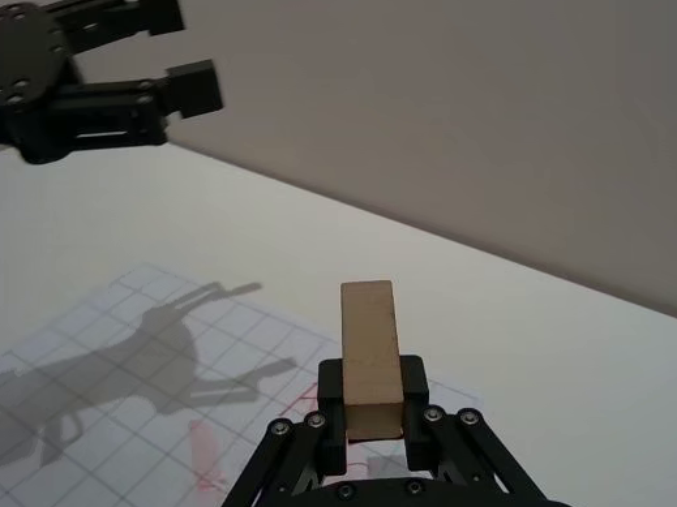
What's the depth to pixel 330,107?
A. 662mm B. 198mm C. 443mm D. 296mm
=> C
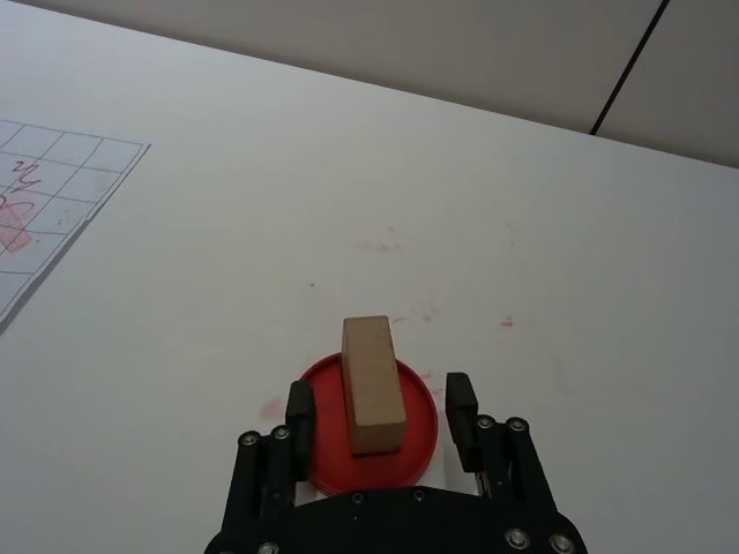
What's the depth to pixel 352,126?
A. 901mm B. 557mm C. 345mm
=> C
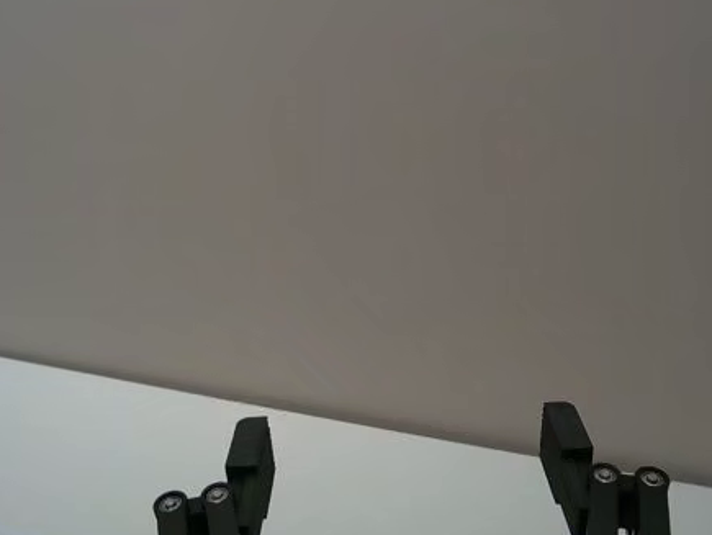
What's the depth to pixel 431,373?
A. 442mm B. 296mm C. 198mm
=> A
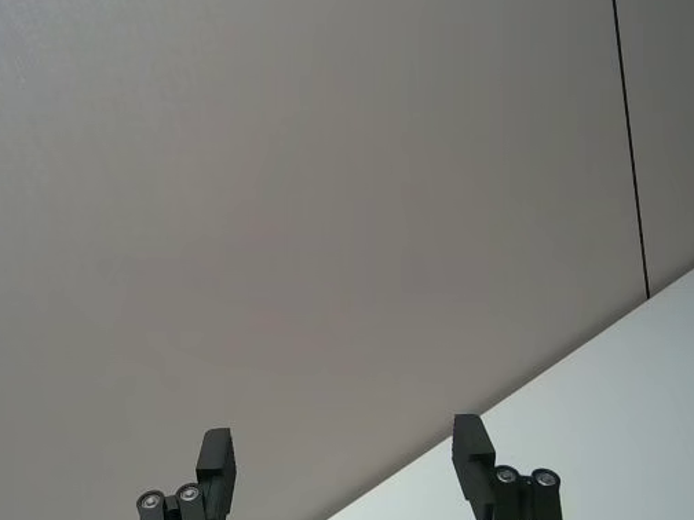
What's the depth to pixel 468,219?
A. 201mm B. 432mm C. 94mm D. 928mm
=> B
